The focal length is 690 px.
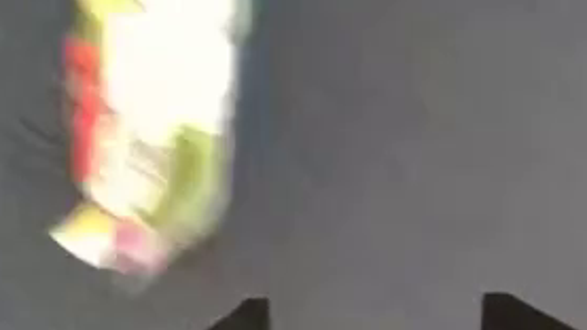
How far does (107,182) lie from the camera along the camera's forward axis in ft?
0.51

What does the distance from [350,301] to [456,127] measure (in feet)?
0.17

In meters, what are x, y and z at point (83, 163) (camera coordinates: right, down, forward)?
(-0.046, 0.000, 0.152)

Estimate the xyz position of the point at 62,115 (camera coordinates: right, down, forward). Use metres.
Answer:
(-0.049, -0.011, 0.148)

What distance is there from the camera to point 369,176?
6.80 inches

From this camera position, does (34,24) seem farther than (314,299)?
No

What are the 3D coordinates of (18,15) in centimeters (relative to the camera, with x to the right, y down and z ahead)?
(-5.5, -3.0, 14.0)

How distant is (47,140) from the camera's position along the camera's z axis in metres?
0.15

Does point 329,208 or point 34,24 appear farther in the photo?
point 329,208

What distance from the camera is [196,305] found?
0.17m

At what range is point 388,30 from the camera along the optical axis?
16.3 cm

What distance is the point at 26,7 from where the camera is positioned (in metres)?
0.14

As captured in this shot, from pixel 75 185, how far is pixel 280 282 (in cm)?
5.6

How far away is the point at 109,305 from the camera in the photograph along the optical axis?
163mm

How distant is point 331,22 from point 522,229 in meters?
0.08

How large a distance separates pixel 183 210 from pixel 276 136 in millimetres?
28

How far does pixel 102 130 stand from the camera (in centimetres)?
15.1

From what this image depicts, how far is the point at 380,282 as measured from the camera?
0.18m

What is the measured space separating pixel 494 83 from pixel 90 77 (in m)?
0.10

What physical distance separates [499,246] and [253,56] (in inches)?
3.46

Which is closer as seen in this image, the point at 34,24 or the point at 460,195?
the point at 34,24
